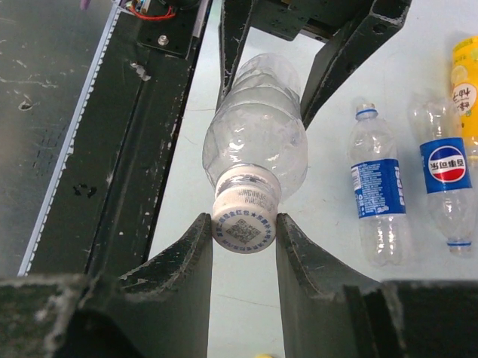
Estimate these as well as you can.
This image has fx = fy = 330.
**Question:** Before I do anything, I need to know how wide the white cap near column 244, row 206 is.
(A) 1.5 cm (B) 2.8 cm
**Answer:** (B) 2.8 cm

**Question:** wondering how long the white cap near column 244, row 206 is
(A) 7.1 cm (B) 21.2 cm (C) 4.1 cm (D) 12.3 cm
**Answer:** (C) 4.1 cm

**Question:** Looking at this photo, what's the depth of the Pepsi bottle near column 433, row 114?
(A) 50.2 cm (B) 24.5 cm (C) 35.0 cm
**Answer:** (A) 50.2 cm

**Question:** What's the real length of the Pepsi bottle near column 433, row 114, longest dimension?
(A) 24.0 cm (B) 14.4 cm
**Answer:** (A) 24.0 cm

**Question:** What's the straight distance from the white cap near column 244, row 206 over to the yellow-orange bottle near column 475, row 75?
(A) 54.4 cm (B) 86.6 cm
**Answer:** (A) 54.4 cm

**Question:** Which of these two is further from the camera: the yellow-orange bottle near column 475, row 75, the white cap near column 244, row 206?
(A) the yellow-orange bottle (B) the white cap
**Answer:** (A) the yellow-orange bottle

